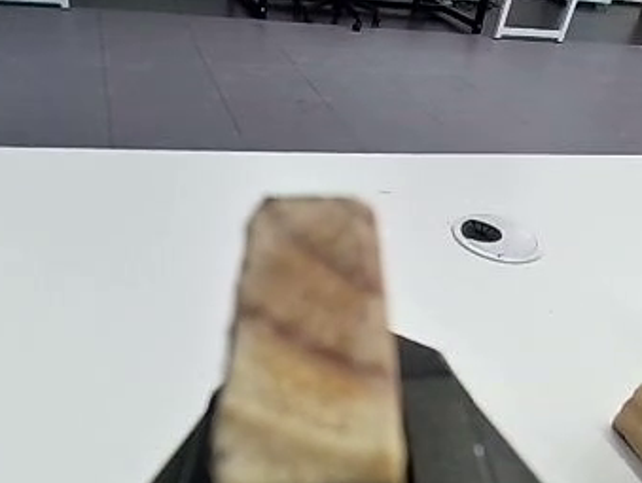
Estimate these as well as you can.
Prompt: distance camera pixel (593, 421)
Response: ~236 mm

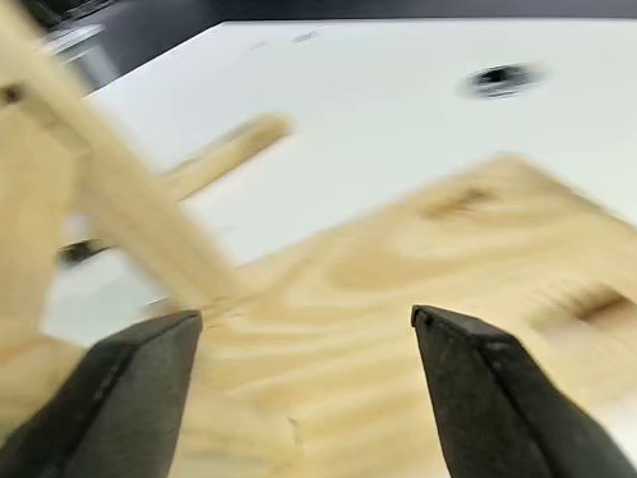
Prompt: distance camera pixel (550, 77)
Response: ~318 mm

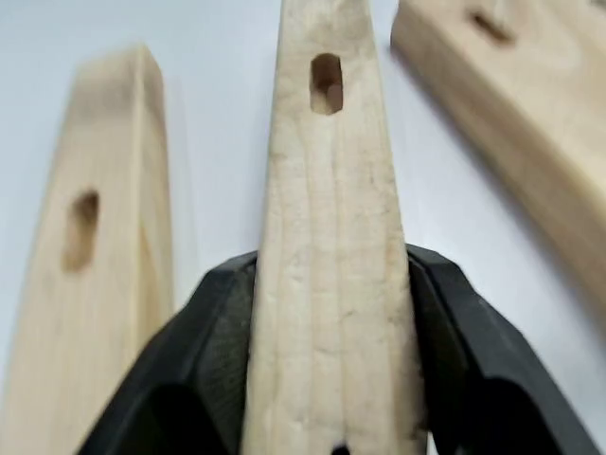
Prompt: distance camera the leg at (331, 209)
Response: ~82 mm

